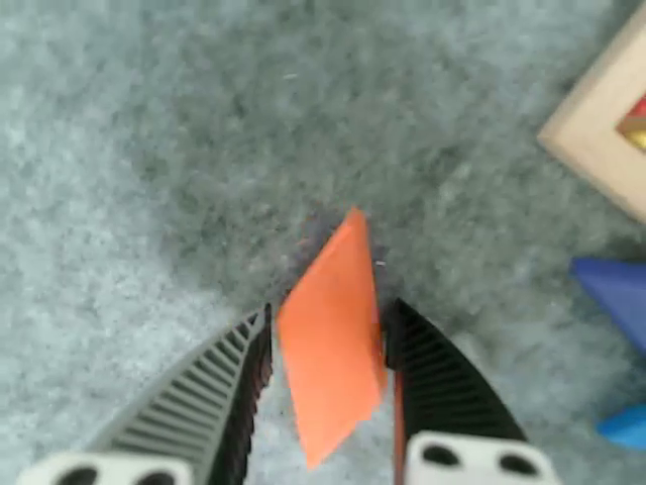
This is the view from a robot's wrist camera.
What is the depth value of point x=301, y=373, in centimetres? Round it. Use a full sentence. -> In camera coordinates, point x=301, y=373 has a depth of 12 centimetres.
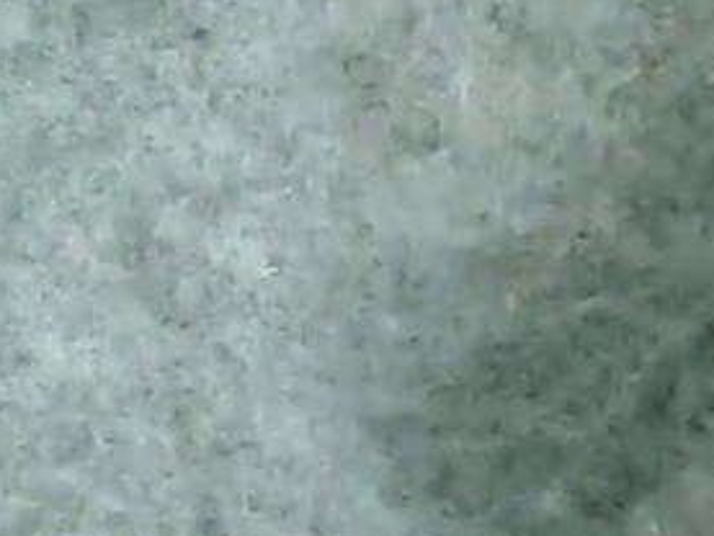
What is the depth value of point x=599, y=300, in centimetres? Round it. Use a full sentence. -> In camera coordinates, point x=599, y=300 has a depth of 14 centimetres.
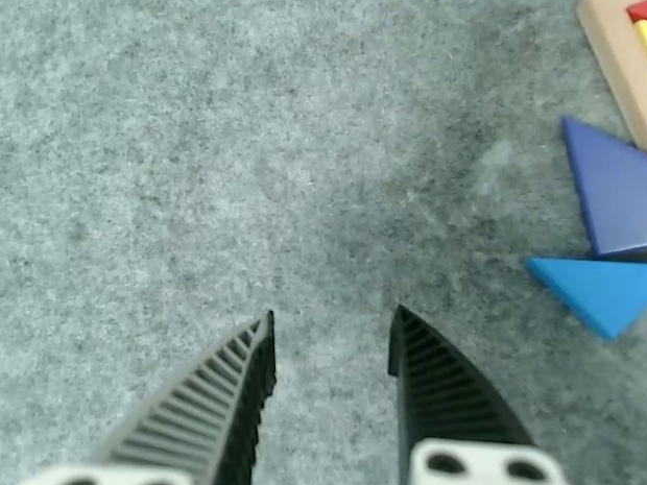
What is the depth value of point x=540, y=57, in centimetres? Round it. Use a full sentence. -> In camera coordinates, point x=540, y=57 has a depth of 15 centimetres.
